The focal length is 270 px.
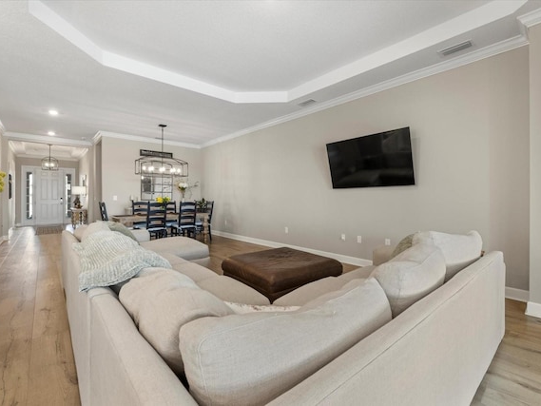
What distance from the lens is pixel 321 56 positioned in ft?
11.5

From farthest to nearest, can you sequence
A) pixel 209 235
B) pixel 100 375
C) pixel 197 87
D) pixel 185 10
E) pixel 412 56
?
pixel 209 235
pixel 197 87
pixel 412 56
pixel 185 10
pixel 100 375

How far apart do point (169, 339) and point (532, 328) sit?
9.82 feet

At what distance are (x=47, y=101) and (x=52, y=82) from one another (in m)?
1.04

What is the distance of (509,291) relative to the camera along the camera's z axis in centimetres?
292

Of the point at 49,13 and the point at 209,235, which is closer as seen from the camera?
the point at 49,13

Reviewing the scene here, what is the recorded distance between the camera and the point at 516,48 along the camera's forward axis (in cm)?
285

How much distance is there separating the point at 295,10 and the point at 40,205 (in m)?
11.9

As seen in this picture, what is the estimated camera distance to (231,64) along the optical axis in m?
3.71

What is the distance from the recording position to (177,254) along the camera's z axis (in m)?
2.98

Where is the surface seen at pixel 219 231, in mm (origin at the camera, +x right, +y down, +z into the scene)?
(-1423, 795, 7677)

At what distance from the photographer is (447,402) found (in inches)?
42.3

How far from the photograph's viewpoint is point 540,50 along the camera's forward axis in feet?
8.06

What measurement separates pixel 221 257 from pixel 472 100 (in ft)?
14.0

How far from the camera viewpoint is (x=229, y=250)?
547cm

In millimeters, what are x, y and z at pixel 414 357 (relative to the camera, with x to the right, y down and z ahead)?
(445, 477, 838)

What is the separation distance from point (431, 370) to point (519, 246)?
2.84m

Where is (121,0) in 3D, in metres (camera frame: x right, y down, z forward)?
(-1.36, -1.85, 2.54)

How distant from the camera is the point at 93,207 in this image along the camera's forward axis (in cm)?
816

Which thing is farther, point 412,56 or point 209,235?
point 209,235

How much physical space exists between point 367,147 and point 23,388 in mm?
4173

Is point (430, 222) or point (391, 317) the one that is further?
point (430, 222)

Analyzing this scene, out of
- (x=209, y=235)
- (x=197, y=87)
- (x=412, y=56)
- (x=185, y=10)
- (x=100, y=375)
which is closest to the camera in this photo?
(x=100, y=375)
